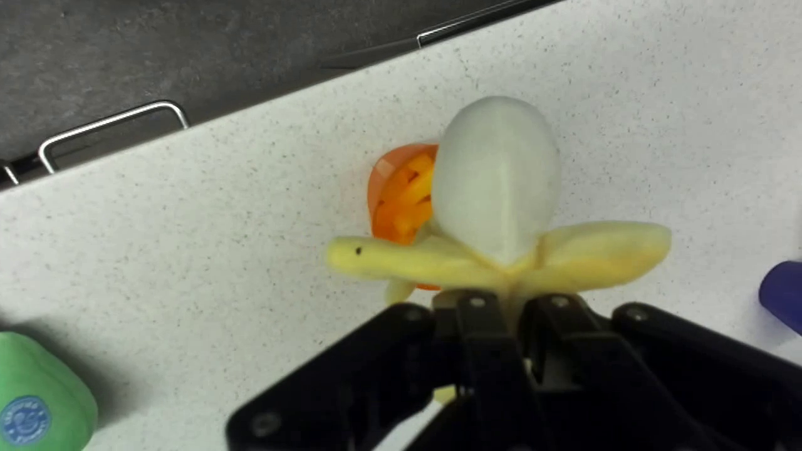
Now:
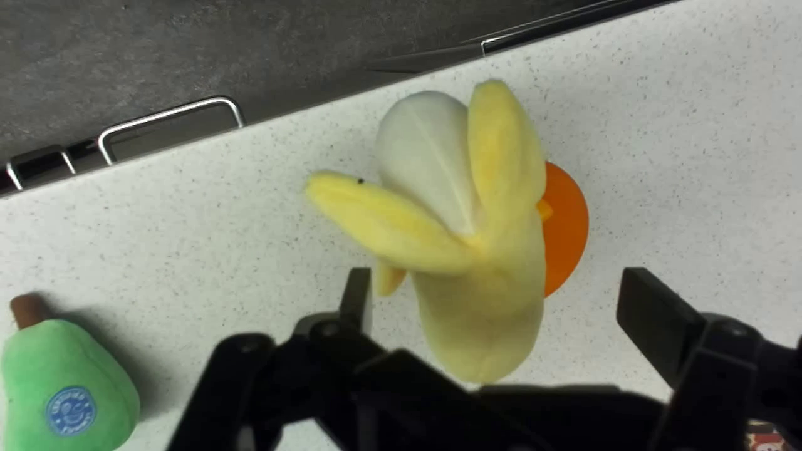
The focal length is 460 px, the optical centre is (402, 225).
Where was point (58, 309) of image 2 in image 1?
[6, 321]
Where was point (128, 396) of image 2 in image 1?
[84, 403]
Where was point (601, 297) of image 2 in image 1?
hidden
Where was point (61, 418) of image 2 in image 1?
[15, 428]
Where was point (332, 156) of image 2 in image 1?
[274, 153]
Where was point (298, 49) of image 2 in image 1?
[250, 50]
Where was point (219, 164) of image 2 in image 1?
[161, 167]
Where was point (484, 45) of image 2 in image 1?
[419, 39]
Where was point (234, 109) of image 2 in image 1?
[178, 113]
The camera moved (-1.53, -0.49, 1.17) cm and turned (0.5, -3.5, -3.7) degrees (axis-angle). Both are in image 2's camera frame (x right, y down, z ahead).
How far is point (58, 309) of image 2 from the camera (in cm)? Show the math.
Same point in image 1: (6, 321)
Lens distortion: small
Without the rotation = (6, 321) rotated by (-0.5, 3.5, 3.7) degrees = (47, 297)
Shift in y = 297 − 309 = -12 px
Pixels from centre = 297 − 225 = 72 px
Depth = (focal length × move down − pixels from centre × move ahead) ÷ shift = (460 × (-0.49) − 72 × 1.17) ÷ (-12) = (-225.4 − 84.24) ÷ (-12) = -309.64 ÷ (-12) = 25.8 cm
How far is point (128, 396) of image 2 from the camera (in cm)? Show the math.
Same point in image 1: (84, 403)
Lens distortion: small
Without the rotation = (84, 403) rotated by (-0.5, 3.5, 3.7) degrees = (113, 381)
Shift in x = 113 − 128 = -15 px
Pixels from centre = 113 − 402 = -289 px
Depth = (focal length × move right − pixels from centre × move ahead) ÷ shift = (460 × (-1.53) − (-289) × 1.17) ÷ (-15) = (-703.8 − (-338.13)) ÷ (-15) = -365.67 ÷ (-15) = 24.4 cm
